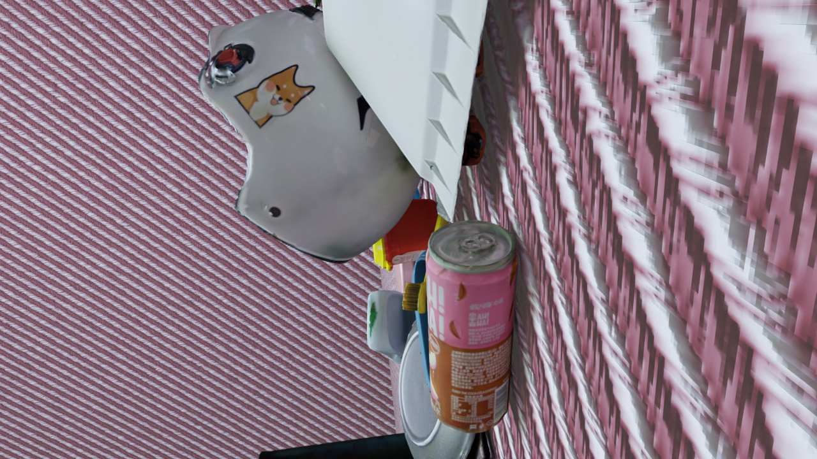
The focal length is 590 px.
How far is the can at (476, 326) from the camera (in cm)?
39.7
